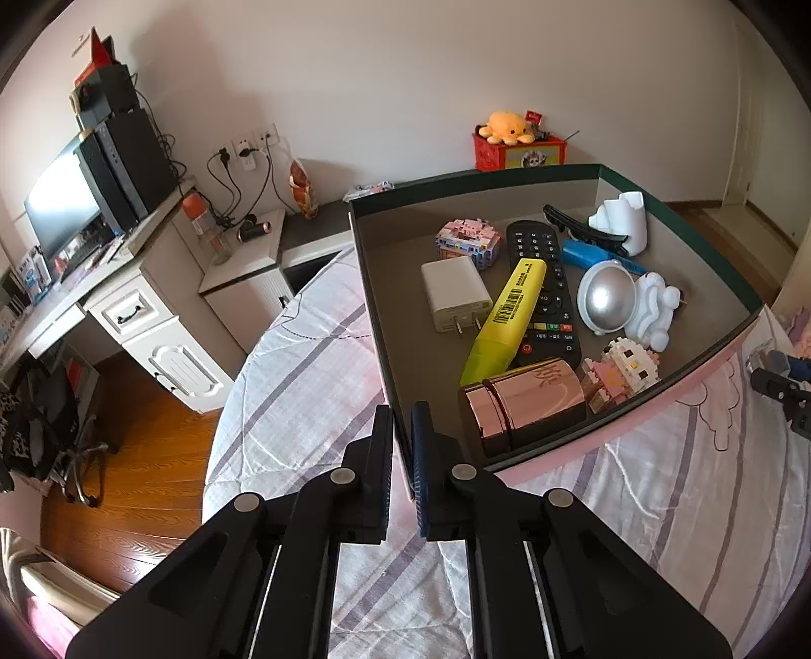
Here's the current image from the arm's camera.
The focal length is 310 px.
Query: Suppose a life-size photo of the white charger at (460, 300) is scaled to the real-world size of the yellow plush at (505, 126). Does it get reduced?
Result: No
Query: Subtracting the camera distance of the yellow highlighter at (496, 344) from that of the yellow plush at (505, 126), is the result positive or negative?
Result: Positive
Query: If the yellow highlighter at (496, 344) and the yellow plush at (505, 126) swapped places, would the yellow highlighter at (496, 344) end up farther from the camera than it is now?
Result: Yes
